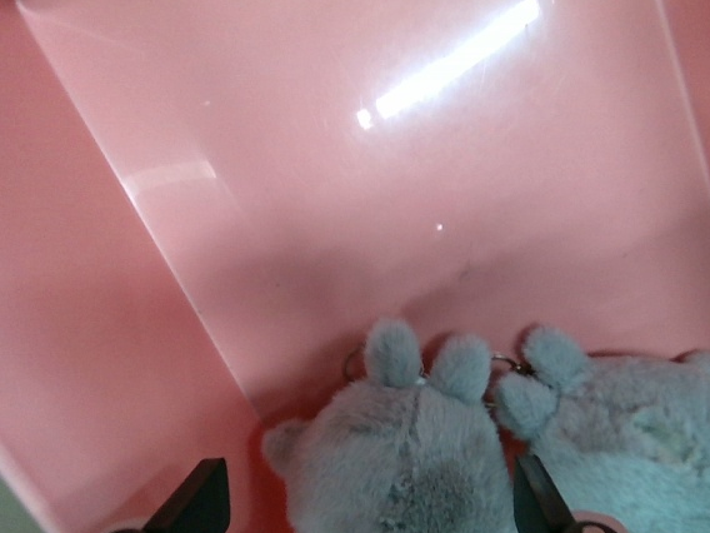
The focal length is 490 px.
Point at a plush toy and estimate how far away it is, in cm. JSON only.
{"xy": [395, 476], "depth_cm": 16.0}
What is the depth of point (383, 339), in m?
0.19
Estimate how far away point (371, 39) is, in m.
0.18
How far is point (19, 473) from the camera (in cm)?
12.0
